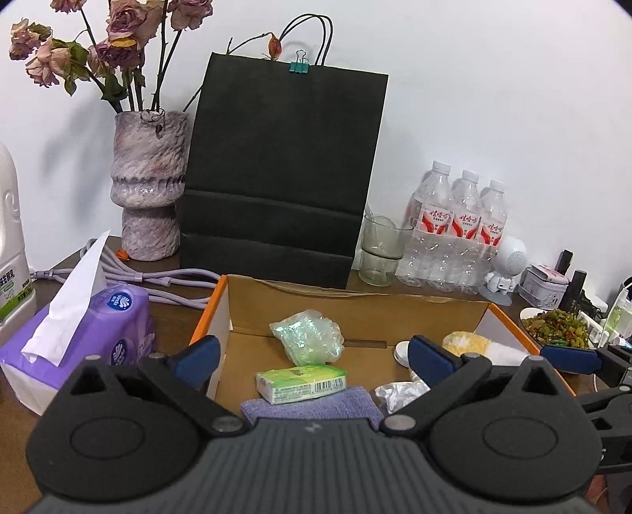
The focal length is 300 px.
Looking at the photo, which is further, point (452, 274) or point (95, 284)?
point (452, 274)

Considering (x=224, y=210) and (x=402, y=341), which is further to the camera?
(x=224, y=210)

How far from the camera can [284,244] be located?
1.379ft

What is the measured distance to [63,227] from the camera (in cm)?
51.3

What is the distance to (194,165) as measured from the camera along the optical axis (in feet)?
1.206

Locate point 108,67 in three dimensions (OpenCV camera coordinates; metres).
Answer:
(-0.313, -0.302, 0.287)

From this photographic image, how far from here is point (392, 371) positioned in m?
0.305

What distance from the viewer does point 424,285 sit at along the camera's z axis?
540 millimetres

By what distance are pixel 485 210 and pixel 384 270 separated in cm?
23.0

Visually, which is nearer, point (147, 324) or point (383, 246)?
point (147, 324)

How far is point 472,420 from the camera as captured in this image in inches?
2.15

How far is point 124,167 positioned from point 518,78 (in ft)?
2.416

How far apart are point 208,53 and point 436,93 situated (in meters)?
0.410

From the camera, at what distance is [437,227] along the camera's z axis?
1.559 ft

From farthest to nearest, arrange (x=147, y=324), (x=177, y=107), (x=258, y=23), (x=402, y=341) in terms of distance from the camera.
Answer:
(x=177, y=107)
(x=258, y=23)
(x=402, y=341)
(x=147, y=324)

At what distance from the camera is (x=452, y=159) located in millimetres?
480

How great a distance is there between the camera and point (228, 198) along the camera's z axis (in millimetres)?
390

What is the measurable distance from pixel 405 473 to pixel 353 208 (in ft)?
1.240

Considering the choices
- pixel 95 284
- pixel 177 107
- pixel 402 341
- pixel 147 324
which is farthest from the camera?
pixel 177 107

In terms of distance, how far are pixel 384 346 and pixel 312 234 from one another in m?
0.183

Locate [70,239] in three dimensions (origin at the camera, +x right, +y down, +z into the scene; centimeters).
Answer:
(-58.4, -6.3, 52.5)

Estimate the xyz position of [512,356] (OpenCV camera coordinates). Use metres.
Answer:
(0.193, 0.088, 0.231)

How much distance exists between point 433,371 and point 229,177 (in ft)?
1.173
